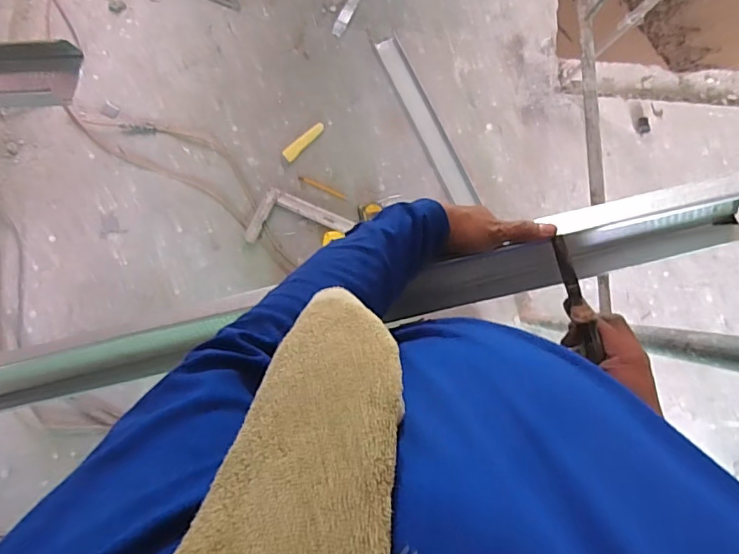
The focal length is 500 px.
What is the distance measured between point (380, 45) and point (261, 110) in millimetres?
365

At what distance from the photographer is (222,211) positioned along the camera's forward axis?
129.5 cm

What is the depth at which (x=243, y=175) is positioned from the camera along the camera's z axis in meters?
1.30

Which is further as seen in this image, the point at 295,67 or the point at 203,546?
the point at 295,67

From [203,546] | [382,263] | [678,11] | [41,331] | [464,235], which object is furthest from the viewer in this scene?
[678,11]

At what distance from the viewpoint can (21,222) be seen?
1.28 metres

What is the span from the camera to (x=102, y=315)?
4.198 ft

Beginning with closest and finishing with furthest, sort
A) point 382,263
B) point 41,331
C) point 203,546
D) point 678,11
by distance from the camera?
point 203,546, point 382,263, point 41,331, point 678,11

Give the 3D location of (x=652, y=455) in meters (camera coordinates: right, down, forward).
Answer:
(0.146, 0.091, 0.259)

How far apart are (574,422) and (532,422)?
0.02 metres

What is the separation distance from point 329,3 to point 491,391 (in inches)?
52.49

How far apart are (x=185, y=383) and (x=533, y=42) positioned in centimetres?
134.7

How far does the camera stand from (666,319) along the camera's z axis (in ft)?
4.24

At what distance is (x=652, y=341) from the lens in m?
0.69

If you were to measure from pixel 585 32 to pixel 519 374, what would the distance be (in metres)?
0.82

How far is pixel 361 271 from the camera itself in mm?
397

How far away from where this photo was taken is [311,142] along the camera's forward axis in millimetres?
1309

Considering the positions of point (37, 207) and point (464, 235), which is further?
point (37, 207)

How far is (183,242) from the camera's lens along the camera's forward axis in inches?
51.14

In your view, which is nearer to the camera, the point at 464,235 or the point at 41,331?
the point at 464,235

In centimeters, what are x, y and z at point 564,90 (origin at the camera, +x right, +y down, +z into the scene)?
(53.7, -51.5, 132.0)

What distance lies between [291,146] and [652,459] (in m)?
1.19

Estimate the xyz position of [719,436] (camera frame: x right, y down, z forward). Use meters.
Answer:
(0.909, 0.411, 1.294)
